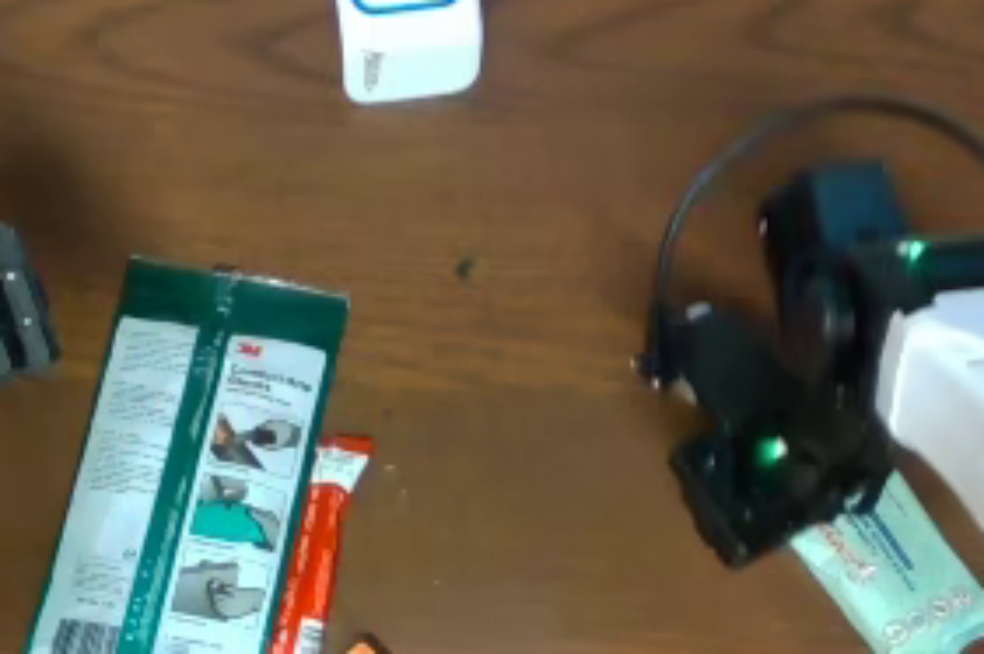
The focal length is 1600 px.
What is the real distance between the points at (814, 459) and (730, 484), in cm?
5.0
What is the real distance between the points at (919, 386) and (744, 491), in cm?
18.8
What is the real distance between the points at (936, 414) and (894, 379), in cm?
2.6
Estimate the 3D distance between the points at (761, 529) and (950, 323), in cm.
20.4
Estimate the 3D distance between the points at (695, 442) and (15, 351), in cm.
33.2
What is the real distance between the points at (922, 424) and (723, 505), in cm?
17.8
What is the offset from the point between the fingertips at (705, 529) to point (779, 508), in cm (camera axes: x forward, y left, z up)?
-10.1, -1.2, 1.4
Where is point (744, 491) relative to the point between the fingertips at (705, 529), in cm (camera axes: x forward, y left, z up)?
-10.1, 0.5, 2.2
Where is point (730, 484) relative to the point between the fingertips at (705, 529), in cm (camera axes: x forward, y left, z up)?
-10.1, 1.2, 2.6
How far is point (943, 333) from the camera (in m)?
0.591
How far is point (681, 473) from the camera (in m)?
0.791
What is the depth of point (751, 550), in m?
0.773
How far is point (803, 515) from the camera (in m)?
0.786
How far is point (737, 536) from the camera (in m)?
0.774
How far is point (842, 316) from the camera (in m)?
0.638
